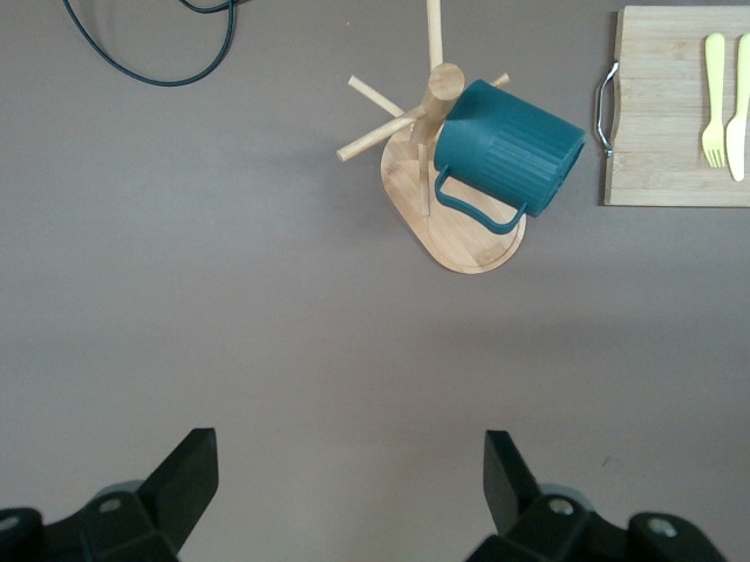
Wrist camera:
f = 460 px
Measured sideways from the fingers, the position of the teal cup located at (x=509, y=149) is 10.6 centimetres right.
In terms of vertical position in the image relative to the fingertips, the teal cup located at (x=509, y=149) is further up.
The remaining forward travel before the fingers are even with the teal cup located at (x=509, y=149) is 18.4 centimetres.
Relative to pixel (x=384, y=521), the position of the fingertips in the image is higher.
